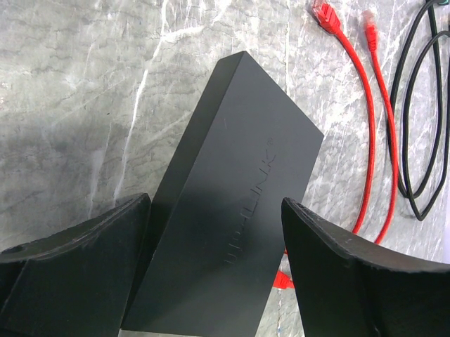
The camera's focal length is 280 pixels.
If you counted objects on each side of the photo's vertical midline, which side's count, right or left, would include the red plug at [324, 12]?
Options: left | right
right
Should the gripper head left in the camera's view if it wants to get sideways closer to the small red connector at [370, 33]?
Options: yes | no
no
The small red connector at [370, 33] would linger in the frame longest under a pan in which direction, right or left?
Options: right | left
right
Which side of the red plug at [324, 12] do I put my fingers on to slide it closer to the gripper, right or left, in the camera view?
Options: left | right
right
